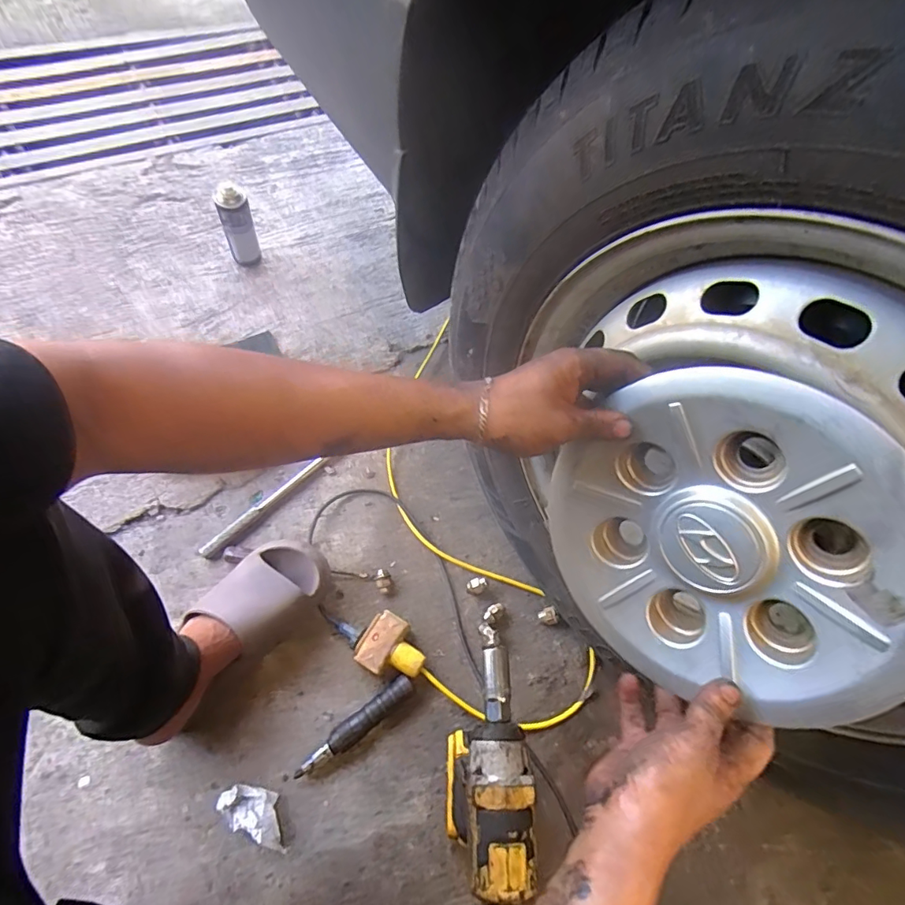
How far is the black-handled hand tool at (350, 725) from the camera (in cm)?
64.0
